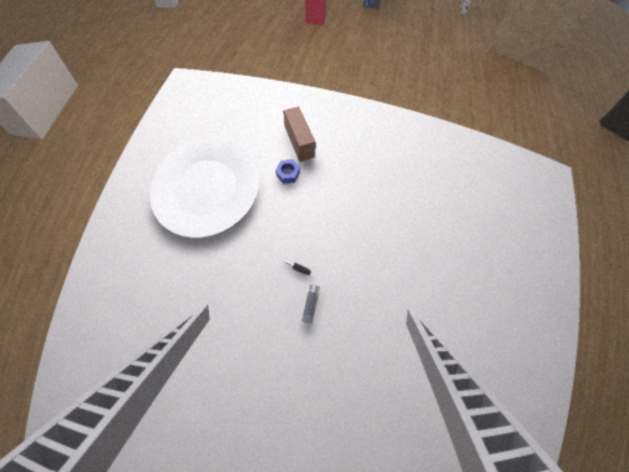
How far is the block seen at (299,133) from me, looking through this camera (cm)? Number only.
49.2
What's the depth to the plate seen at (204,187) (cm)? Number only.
49.9
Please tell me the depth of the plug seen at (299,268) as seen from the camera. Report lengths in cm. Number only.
45.4
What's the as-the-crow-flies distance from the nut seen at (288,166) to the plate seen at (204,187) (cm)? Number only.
13.1
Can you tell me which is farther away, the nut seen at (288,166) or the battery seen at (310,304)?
nut
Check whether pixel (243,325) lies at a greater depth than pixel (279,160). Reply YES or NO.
NO
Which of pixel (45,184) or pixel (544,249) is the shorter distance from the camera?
pixel (544,249)
